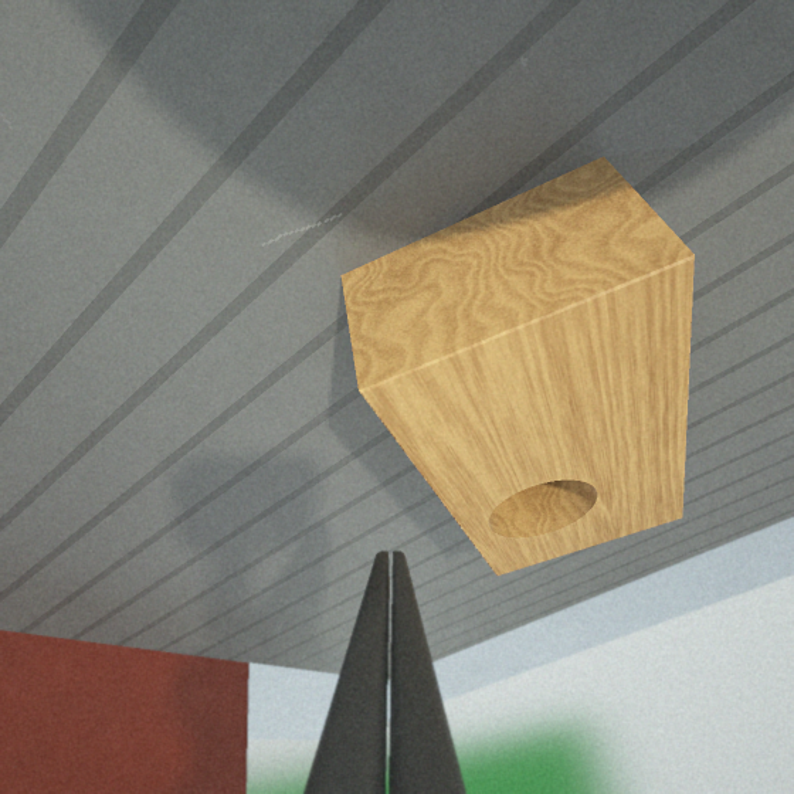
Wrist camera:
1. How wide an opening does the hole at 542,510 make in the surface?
Approximately 3.8 cm
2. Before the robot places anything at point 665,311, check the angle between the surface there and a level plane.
Approximately 0°
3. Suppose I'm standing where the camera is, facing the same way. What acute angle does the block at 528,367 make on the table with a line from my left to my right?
Approximately 68°
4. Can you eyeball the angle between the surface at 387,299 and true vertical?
Approximately 0°
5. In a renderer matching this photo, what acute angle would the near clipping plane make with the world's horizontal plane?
Approximately 49°
